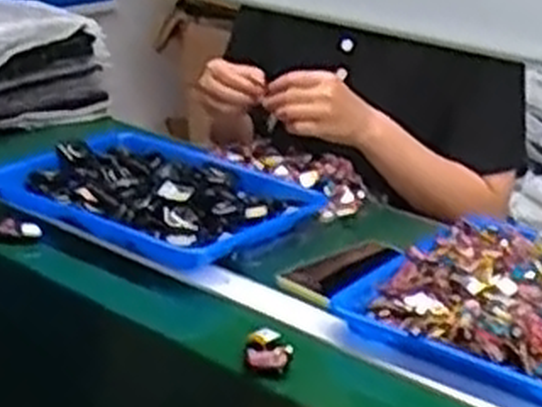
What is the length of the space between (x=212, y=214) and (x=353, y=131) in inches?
8.27

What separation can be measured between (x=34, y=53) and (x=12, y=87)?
0.173 feet

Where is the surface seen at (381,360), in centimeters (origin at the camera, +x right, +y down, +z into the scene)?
(9.3, 13.3, 81.6)

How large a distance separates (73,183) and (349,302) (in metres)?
0.40

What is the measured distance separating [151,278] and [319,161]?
0.27 meters

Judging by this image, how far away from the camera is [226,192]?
40.93 inches

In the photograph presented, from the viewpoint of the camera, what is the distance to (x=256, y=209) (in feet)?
3.38

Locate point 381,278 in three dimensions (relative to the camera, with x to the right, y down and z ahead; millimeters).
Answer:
(102, 71, 904)

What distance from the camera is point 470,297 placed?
85.7 centimetres

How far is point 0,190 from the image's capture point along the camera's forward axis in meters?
1.06

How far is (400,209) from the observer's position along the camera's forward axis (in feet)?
3.81

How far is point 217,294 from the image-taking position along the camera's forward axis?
0.93 m

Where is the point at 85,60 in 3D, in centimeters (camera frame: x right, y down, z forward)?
(-25.7, -19.6, 135.0)

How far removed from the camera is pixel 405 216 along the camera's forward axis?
115.3 cm

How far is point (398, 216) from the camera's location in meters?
1.14

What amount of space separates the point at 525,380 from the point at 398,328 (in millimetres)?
114

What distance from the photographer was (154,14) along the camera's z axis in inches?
94.82
